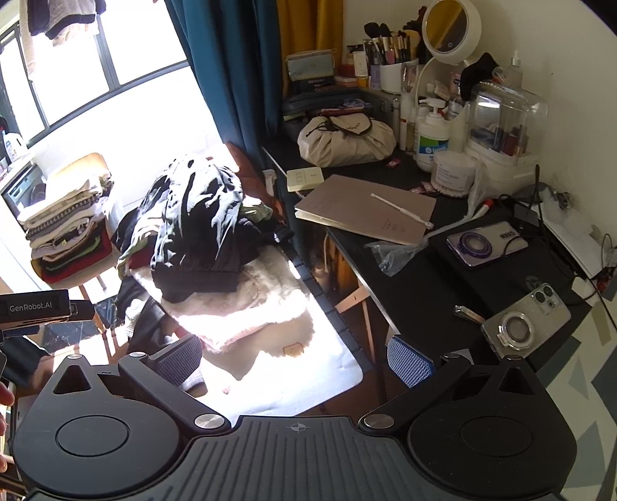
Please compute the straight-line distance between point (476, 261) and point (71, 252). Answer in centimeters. 139.7
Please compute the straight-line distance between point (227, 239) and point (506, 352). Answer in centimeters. 61.1
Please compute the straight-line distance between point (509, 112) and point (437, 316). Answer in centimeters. 47.4
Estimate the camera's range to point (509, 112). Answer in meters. 0.421
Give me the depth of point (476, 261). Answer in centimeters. 39.8
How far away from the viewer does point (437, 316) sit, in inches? 15.2
